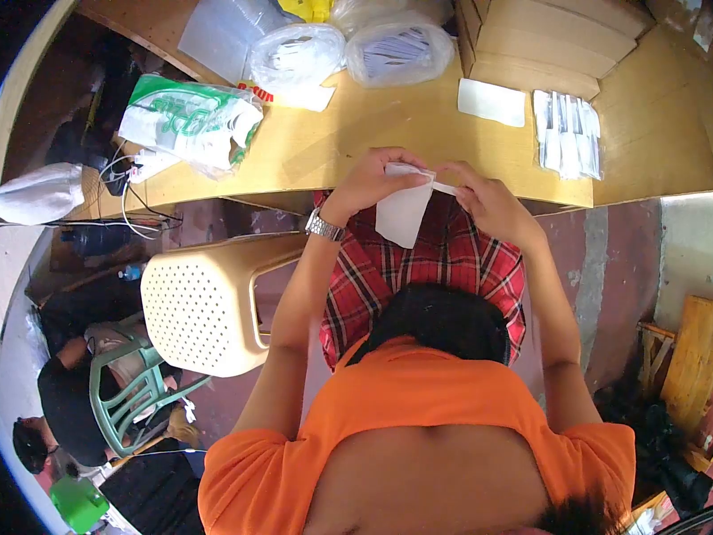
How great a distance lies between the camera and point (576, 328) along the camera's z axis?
0.899ft

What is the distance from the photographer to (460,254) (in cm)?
45.7

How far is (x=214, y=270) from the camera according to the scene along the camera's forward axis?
471 millimetres

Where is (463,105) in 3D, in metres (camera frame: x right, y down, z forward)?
(0.181, -0.284, 0.390)

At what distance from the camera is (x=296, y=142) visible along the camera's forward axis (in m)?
0.46

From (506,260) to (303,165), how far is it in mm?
406

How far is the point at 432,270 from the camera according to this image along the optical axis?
45.1 centimetres

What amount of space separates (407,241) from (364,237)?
0.477ft

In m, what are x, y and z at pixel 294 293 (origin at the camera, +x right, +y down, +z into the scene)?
(-0.079, 0.033, 0.344)

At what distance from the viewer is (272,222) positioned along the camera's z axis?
3.472 feet

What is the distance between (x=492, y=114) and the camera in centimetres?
38.2

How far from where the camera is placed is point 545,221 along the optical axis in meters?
0.90

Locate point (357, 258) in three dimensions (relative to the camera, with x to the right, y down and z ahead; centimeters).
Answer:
(0.2, -1.6, 48.8)

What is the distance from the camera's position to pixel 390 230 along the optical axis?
1.305 feet

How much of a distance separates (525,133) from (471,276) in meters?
0.28

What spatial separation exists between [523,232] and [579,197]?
261mm

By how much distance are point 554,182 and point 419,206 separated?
10.84 inches
